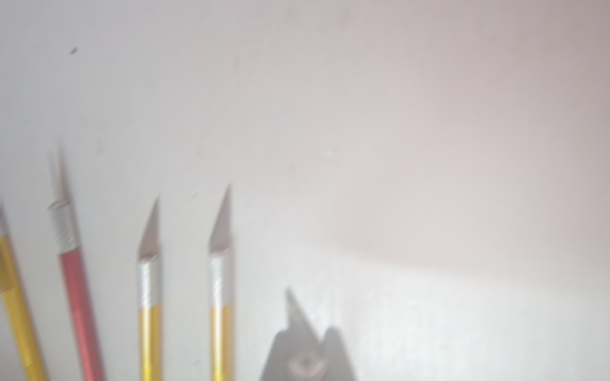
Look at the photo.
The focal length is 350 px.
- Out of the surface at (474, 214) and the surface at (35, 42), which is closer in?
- The surface at (474, 214).
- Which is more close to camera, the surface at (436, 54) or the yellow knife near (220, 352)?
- The surface at (436, 54).
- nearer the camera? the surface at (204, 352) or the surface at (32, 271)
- The surface at (204, 352).
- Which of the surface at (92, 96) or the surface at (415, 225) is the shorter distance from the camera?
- The surface at (415, 225).
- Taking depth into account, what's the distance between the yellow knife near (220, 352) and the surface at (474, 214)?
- 0.110 metres.
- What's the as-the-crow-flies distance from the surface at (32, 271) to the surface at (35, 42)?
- 0.113 metres.
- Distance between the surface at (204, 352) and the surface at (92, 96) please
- 0.113 metres.
